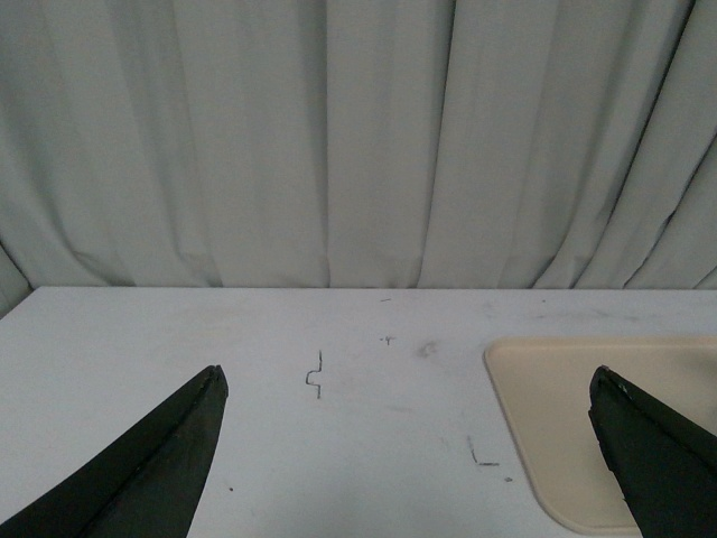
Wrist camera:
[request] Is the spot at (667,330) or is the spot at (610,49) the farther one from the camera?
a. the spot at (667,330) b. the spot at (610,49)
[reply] a.
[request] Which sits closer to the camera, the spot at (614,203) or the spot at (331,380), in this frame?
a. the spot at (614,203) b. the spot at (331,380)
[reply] b.
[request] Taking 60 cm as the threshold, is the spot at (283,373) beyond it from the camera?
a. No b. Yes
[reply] a.
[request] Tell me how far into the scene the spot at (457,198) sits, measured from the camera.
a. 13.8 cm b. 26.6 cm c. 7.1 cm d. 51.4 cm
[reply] d.
